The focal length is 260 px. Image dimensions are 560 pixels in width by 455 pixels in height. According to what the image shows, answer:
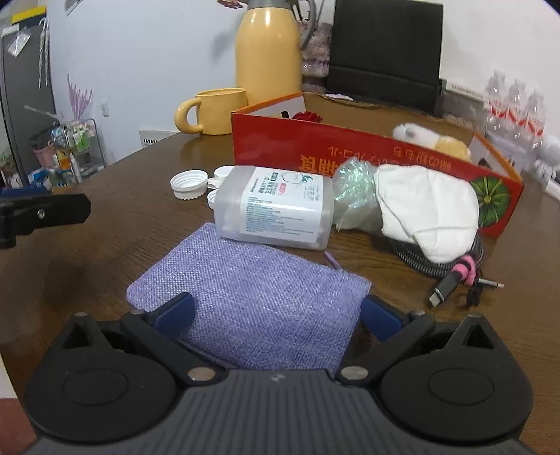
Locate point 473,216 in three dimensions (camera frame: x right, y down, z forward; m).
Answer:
(0.163, -0.015, 0.175)

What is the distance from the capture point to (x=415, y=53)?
1.284 ft

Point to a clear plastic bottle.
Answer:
(273, 210)

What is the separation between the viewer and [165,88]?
89.3cm

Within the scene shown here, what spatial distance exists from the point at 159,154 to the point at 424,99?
0.529 m

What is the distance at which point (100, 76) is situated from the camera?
104.0 centimetres

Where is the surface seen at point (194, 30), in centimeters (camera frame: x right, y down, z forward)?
(-30.4, -73.2, 68.9)

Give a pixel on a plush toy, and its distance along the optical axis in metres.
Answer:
(430,138), 0.296 metres

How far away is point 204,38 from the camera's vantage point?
0.697 metres

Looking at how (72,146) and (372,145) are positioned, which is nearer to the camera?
(372,145)

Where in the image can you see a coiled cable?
(452,270)

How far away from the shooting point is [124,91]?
1017 millimetres

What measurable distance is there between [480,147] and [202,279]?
41.0 centimetres

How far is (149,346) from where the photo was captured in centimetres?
6.5

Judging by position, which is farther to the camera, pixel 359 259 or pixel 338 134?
pixel 338 134

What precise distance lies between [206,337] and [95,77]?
67.88 inches

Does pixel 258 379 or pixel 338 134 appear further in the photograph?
pixel 338 134

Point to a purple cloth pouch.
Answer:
[255,297]

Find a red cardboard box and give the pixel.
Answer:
(350, 151)

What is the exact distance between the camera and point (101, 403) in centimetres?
3.7

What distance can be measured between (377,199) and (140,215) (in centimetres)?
21.7

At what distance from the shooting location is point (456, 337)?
6.6 cm

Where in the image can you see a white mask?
[430,216]
